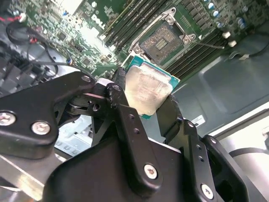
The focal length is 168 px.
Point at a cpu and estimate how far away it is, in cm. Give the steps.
Position in the image: (147, 90)
Edges: (126, 77), (164, 100)
Apparent span = √((164 - 126)² + (100 - 77)²) = 44 px
Real span ≈ 4.0 cm
Depth = focal length · real span / apparent span = 168 · 4.0 / 44 = 15.3 cm
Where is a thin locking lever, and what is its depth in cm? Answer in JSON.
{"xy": [206, 44], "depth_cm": 28.9}
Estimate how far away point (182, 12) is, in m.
0.262
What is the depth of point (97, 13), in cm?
26.5
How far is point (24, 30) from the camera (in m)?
0.280
